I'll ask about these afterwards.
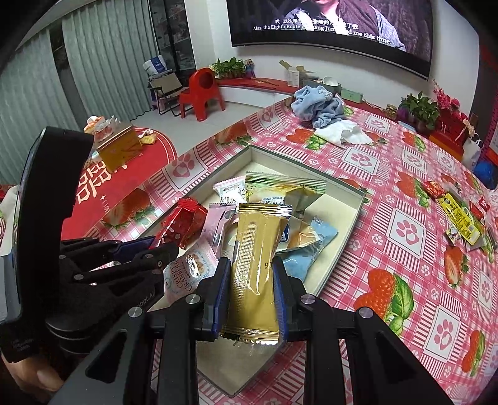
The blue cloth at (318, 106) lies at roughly 0.376 meters from the camera.
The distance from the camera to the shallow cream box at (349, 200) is 0.257 meters.
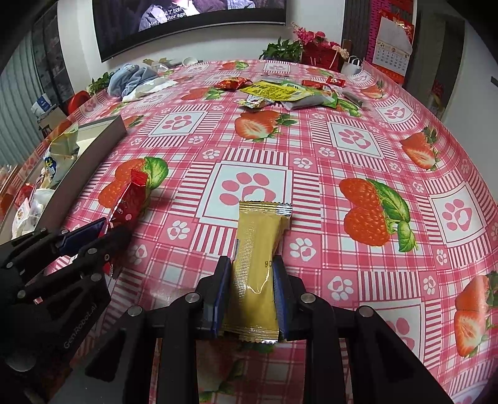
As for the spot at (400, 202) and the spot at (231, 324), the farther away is the spot at (400, 202).
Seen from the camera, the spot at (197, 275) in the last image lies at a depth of 0.124 meters.
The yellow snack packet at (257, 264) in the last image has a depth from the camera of 0.112 meters.
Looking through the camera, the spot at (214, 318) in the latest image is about 0.069 meters away.
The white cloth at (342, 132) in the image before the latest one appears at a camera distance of 0.350 meters.
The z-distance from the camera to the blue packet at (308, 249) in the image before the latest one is 0.209 meters.
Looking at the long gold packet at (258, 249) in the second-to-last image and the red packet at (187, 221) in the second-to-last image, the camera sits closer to the long gold packet.
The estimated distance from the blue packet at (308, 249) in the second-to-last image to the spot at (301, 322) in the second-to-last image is 0.148 meters.
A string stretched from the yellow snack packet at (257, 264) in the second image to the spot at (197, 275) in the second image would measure 0.044 meters.
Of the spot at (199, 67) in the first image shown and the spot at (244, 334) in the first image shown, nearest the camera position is the spot at (244, 334) in the first image shown.
